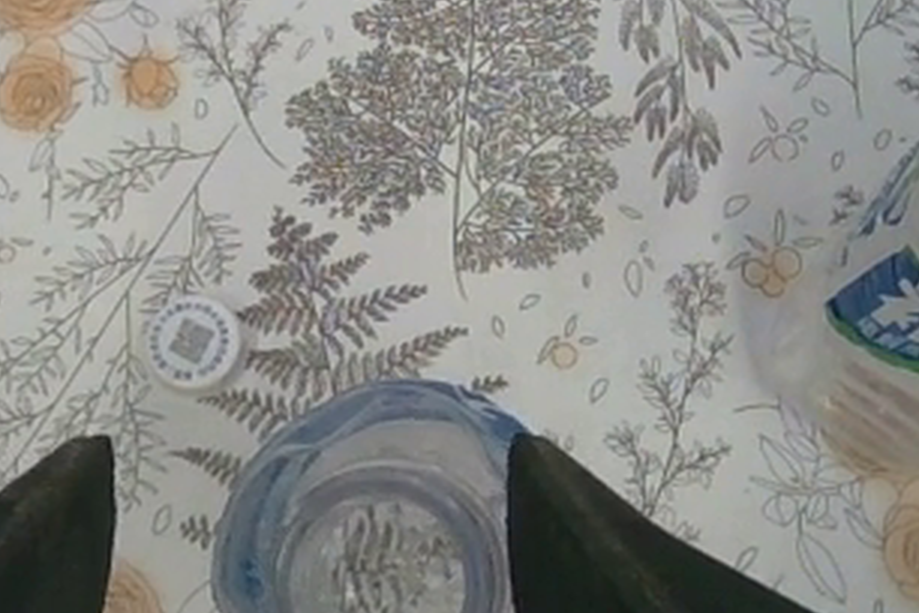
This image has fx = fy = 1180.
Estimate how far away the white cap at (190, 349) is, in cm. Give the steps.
Real size ≈ 2.9 cm
Edges: (171, 388), (214, 302)
Apparent size = √((214 − 171)² + (388 − 302)²) = 96 px
Distance from the camera = focal length × real size ÷ apparent size = 1180 × 2.9 ÷ 96 = 35.6 cm
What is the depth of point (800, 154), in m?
0.360
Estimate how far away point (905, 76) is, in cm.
36.2
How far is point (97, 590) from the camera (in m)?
0.141
